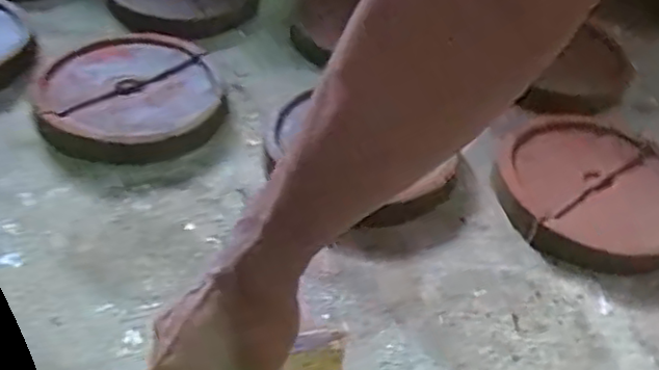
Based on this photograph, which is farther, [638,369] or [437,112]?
[638,369]

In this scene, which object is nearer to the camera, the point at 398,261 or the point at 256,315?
the point at 256,315

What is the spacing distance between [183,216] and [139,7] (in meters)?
0.337

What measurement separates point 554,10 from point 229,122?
19.69 inches

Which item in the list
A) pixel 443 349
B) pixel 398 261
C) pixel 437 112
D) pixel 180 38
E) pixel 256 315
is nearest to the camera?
pixel 437 112

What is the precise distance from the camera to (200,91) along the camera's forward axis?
724 mm

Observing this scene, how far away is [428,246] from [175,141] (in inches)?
10.79

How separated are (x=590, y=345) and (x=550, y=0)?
0.377 meters

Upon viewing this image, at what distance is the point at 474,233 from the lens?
2.084ft

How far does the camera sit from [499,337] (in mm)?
555

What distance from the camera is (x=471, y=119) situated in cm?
30.3

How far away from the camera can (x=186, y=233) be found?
23.99 inches

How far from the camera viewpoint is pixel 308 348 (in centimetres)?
45.8

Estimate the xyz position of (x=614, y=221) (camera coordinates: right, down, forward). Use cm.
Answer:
(26.5, 3.4, 63.0)

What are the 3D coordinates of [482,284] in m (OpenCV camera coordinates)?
(0.133, 0.086, 0.590)

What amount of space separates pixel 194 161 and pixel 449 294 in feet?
0.919

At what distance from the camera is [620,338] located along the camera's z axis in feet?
1.854

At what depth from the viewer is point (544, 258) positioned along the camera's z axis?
62.1cm

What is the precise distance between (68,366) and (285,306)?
227mm

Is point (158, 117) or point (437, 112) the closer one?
point (437, 112)

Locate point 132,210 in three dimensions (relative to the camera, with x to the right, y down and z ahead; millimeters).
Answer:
(-181, 23, 624)

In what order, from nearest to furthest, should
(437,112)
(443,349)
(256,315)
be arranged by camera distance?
(437,112)
(256,315)
(443,349)

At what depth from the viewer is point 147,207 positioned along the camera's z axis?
629 mm
